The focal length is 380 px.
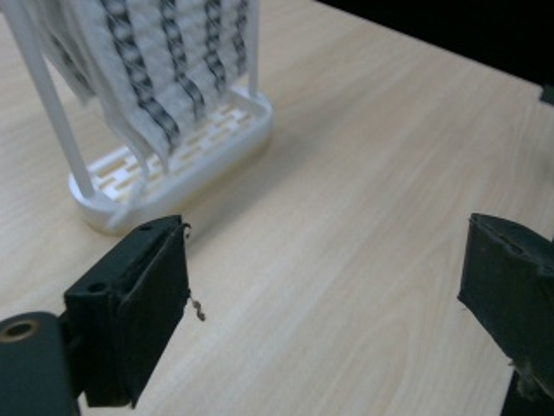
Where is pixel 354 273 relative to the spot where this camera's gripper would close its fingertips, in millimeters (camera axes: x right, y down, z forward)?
(33, 33, 122)

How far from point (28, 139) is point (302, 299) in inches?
9.52

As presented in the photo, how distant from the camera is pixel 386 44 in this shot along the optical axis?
1.549 ft

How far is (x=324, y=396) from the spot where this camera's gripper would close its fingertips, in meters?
0.112

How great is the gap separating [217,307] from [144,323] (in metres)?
0.144

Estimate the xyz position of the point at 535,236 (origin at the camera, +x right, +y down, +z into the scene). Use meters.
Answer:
(0.057, 0.006, 0.080)

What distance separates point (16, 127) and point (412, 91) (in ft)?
1.212

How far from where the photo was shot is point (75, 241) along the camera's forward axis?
0.235m

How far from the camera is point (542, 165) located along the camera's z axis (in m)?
0.328

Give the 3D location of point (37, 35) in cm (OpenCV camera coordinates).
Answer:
(-10.6, -7.6, 17.1)

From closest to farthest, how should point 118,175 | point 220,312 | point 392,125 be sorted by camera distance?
point 220,312 → point 118,175 → point 392,125

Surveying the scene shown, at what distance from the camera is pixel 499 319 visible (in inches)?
3.11

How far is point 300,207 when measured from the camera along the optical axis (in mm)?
269

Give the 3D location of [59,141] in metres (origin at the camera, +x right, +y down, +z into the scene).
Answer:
(-0.111, -0.034, 0.198)

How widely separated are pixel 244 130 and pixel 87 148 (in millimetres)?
121

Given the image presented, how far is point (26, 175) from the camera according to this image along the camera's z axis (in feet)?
0.883

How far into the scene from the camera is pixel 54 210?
0.251 metres

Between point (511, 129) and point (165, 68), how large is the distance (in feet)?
1.112

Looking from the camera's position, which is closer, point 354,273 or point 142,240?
point 142,240

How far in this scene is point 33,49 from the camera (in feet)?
0.528

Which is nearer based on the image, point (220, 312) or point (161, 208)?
point (220, 312)

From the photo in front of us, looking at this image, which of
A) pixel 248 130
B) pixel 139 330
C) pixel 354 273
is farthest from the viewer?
pixel 248 130

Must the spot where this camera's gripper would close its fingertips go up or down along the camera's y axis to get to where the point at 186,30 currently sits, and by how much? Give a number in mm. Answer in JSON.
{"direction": "up", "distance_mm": 103}

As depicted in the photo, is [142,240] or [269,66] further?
[269,66]

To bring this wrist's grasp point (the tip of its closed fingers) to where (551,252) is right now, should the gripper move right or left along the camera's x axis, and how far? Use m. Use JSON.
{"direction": "right", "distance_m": 0.040}

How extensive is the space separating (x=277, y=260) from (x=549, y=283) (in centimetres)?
17.9

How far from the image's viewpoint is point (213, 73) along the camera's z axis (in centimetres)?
24.3
